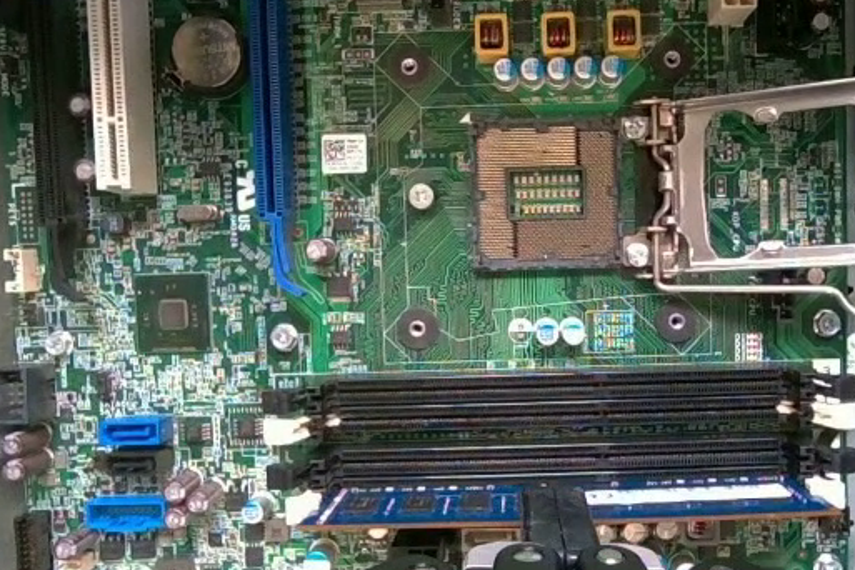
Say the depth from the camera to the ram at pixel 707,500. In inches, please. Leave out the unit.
6.8

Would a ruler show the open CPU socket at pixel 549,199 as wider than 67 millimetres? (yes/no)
No

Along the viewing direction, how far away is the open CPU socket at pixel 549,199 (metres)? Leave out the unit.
0.189

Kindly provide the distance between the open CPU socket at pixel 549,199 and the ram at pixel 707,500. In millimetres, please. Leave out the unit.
93

